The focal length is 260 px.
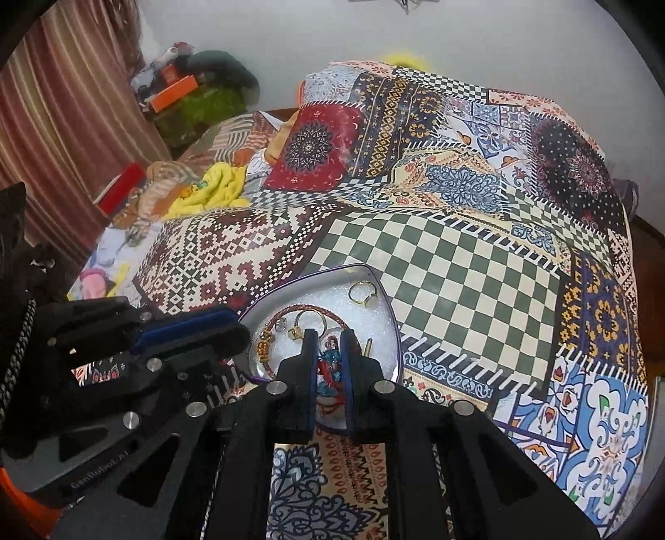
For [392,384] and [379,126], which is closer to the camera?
[392,384]

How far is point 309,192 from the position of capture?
42.2cm

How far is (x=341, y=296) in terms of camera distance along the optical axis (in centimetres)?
16.0

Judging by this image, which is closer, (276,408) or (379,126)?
(276,408)

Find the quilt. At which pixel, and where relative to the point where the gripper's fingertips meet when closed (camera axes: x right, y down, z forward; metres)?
(437, 266), offset (0.084, -0.043, 0.052)

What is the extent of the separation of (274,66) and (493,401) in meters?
1.67

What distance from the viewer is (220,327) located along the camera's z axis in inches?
4.46

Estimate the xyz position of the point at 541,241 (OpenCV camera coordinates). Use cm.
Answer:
(19.5, -2.9, 16.8)

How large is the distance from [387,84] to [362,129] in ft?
0.47

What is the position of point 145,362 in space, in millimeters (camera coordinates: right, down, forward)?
(-75, 37, 84)

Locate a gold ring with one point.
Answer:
(363,293)

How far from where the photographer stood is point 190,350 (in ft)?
0.33

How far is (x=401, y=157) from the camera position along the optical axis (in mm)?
392

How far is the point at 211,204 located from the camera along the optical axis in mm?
477

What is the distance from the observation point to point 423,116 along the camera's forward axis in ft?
1.25

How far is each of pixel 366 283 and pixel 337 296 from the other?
2.0 centimetres

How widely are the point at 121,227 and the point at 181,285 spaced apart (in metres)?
0.70

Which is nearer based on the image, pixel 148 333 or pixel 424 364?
pixel 148 333

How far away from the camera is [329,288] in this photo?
16.3 cm

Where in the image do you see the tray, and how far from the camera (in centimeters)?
[389,307], 14.1 centimeters
